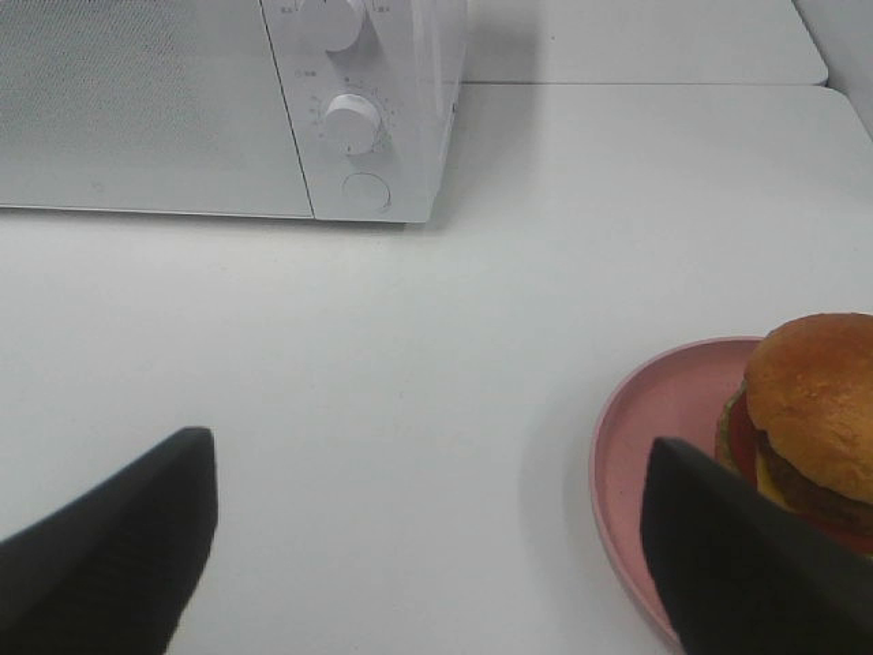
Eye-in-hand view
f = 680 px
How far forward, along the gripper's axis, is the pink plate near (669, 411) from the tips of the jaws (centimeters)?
About 24.6 cm, forward only.
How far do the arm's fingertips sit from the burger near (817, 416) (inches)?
7.4 in, roughly.
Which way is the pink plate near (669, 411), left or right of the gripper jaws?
It's right for the pink plate near (669, 411).
